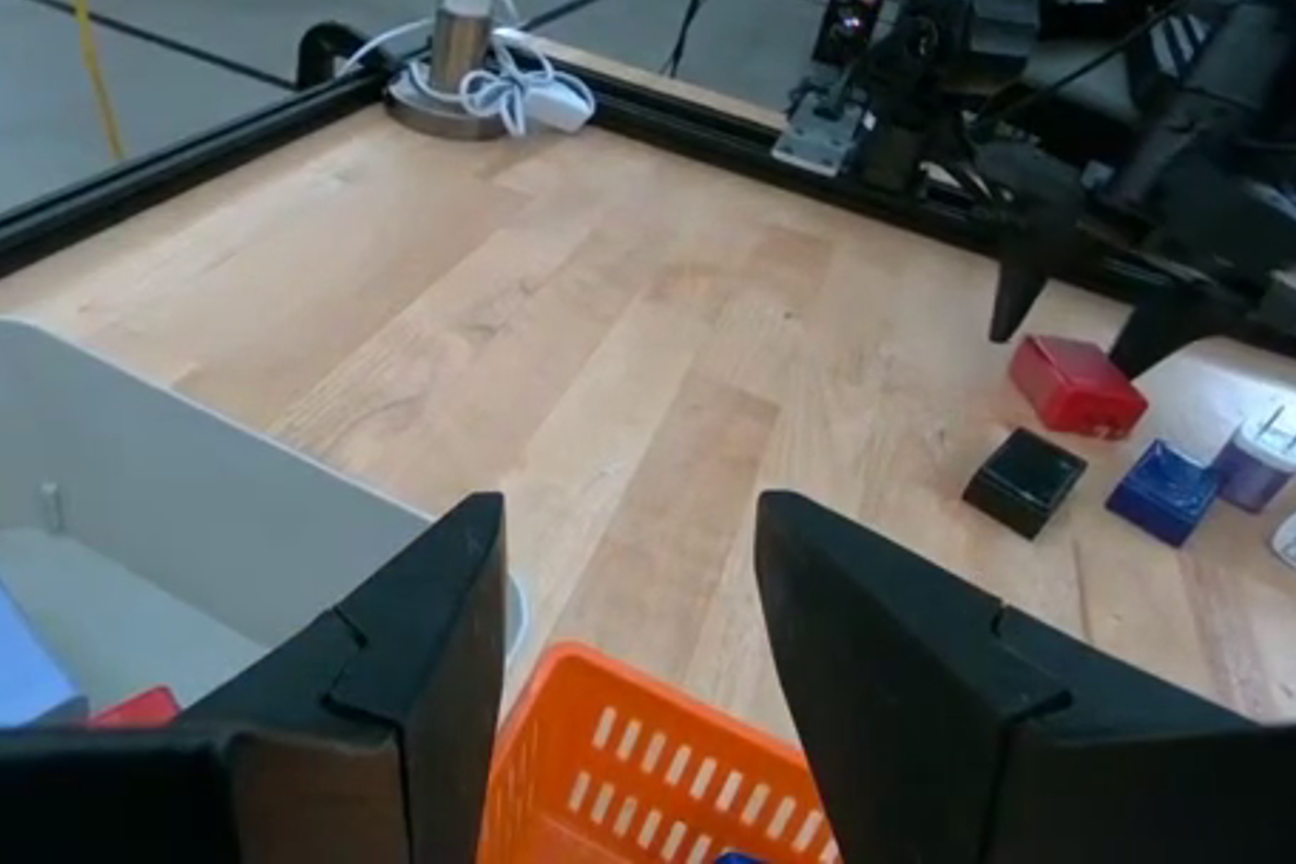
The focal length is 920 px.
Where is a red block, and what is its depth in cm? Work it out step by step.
Position in the image: (1087, 399)
Opposite edges: (1028, 340), (1117, 435)
Apparent size = sqrt((1117 - 1028)**2 + (435 - 340)**2) = 130 px
Physical size ~ 6.6 cm
Distance = focal length * physical size / apparent size = 920 * 6.6 / 130 = 46.7 cm
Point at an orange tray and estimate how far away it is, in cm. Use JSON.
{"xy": [632, 777], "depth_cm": 24.4}
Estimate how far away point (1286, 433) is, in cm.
45.3
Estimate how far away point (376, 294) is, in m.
0.47
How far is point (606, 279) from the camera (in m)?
0.52
